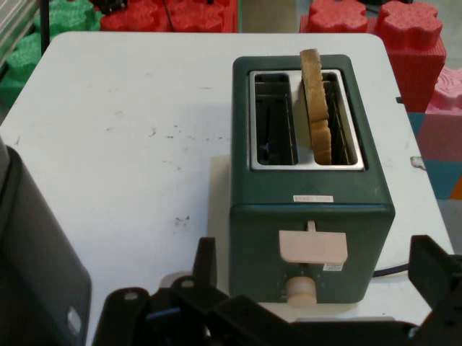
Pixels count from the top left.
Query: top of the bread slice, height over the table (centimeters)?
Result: 21.1
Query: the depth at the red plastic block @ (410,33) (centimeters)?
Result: 89.9
